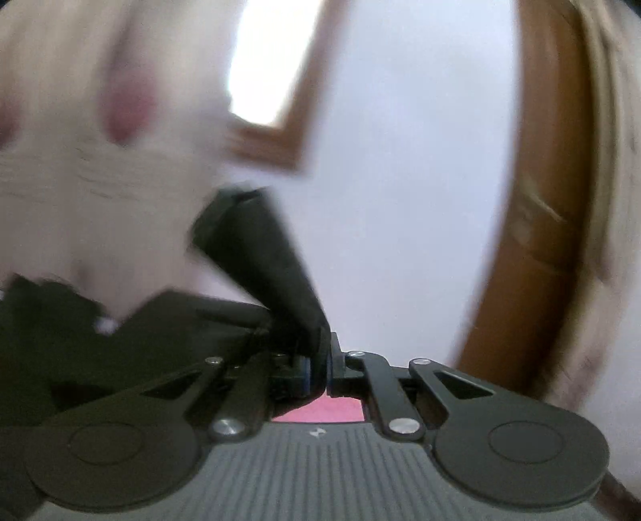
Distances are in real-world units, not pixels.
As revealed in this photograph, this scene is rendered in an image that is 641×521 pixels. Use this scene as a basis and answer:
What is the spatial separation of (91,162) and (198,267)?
24.8 cm

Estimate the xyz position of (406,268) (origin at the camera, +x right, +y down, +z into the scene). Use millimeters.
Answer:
(181, 1, 565)

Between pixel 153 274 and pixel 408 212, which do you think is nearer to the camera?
pixel 153 274

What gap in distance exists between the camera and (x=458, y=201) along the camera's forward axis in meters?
0.55

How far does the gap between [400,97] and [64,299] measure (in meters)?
0.69

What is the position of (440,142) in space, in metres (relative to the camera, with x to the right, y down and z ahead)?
(0.248, -0.248, 0.511)

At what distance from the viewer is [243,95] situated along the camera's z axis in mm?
401

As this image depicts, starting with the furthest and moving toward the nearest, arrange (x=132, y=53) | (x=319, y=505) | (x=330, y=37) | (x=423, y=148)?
(x=423, y=148), (x=330, y=37), (x=132, y=53), (x=319, y=505)

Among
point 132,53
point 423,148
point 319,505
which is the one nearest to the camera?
point 319,505

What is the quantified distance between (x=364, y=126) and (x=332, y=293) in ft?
1.01

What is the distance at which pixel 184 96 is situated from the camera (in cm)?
35.7

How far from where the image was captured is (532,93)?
1.712 feet

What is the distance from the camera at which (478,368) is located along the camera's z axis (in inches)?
26.94

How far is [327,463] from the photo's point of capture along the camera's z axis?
4.5cm

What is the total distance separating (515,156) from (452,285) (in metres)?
0.35

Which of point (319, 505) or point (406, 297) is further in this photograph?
point (406, 297)

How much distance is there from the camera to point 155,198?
0.40 meters

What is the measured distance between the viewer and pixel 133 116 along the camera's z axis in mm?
330

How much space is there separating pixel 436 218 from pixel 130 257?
56.2 cm

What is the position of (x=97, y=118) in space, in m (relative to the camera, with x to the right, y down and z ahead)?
(-0.320, -0.221, 0.308)

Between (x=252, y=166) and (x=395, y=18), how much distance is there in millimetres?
428

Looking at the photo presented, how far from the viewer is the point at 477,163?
0.54 metres

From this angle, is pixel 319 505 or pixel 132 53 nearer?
pixel 319 505
